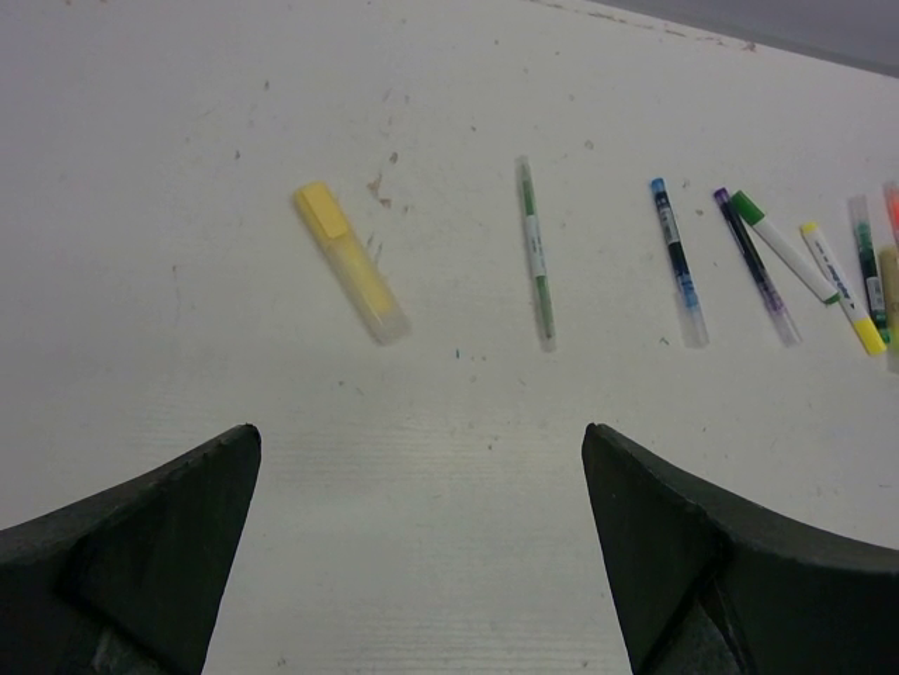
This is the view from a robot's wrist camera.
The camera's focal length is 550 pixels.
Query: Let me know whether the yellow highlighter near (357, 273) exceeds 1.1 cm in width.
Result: yes
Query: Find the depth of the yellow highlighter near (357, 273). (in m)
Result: approx. 0.353 m
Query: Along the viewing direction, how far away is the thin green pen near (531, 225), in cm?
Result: approx. 40.1 cm
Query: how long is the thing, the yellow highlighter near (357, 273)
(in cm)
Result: approx. 11.7 cm
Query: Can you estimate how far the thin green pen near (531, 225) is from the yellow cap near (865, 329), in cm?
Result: approx. 29.9 cm
